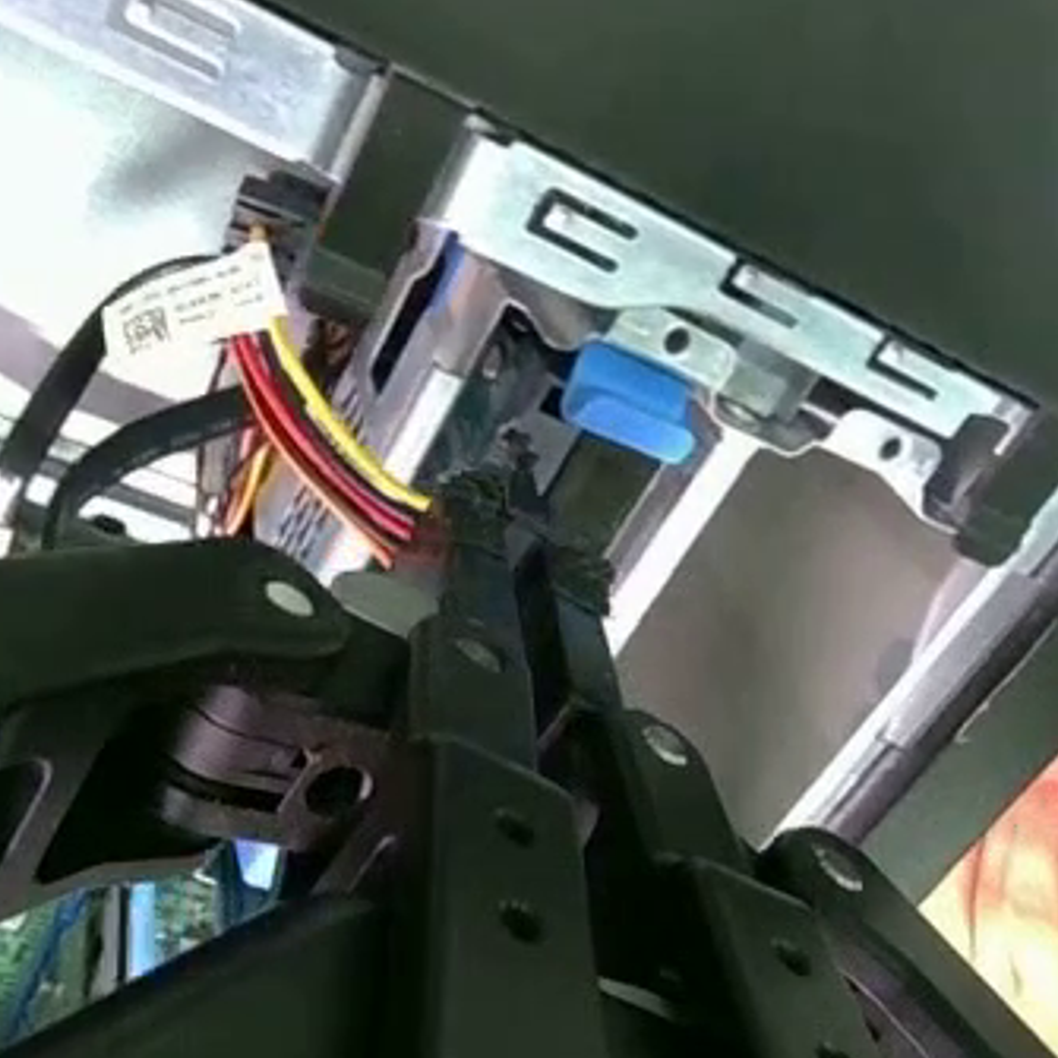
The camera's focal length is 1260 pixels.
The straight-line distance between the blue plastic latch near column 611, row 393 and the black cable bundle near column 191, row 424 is 69 millimetres.
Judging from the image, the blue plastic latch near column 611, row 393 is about 17 millimetres long.
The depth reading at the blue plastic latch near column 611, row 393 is 156 millimetres.
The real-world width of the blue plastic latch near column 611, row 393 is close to 11 millimetres.
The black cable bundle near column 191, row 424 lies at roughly 192 millimetres from the camera.
